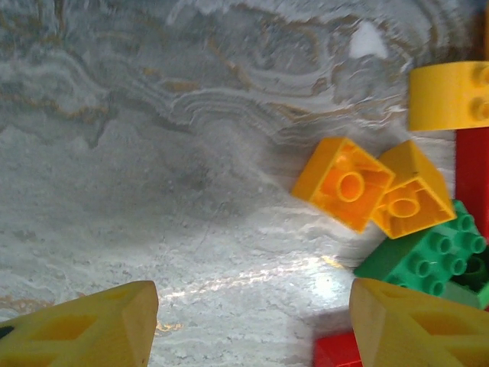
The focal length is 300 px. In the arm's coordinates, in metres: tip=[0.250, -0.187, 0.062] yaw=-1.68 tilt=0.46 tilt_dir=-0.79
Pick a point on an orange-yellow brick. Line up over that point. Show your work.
Orange-yellow brick: at (344, 181)
Going straight down, the gripper lands at: (221, 250)
Gap right in the picture ≈ 0.053 m
Gap up in the picture ≈ 0.032 m
Picture right, in the arm's axes = (cos(yaw), sin(yaw)) = (cos(-1.68), sin(-1.68)) = (-0.109, -0.994)
Picture up, in the arm's axes = (-sin(yaw), cos(yaw)) = (0.994, -0.109)
Move = gap right * picture right + gap up * picture up = 0.053 * (-0.109, -0.994) + 0.032 * (0.994, -0.109) = (0.026, -0.056) m
Goal = tip + move = (0.250, -0.187) + (0.026, -0.056) = (0.276, -0.243) m
Length of the move = sqrt(0.026^2 + (-0.056)^2) = 0.062 m
Lined up to begin with (within 0.02 m)? 0.062 >= 0.02, so no
